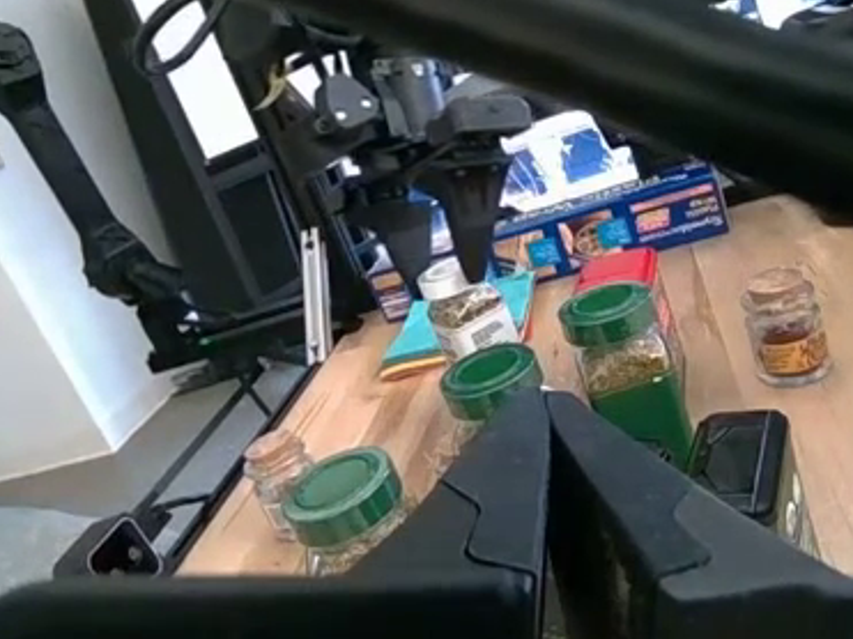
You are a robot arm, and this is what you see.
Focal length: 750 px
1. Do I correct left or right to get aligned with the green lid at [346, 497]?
Left.
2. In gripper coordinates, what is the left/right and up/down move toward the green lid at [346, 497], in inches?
2.3 inches left and 4.4 inches down.
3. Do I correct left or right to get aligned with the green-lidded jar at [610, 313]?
Right.
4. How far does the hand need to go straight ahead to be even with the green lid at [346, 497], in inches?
5.4 inches.
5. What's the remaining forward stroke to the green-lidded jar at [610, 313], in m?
0.215 metres.
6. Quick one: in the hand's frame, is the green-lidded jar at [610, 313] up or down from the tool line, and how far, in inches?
2.8 inches down.
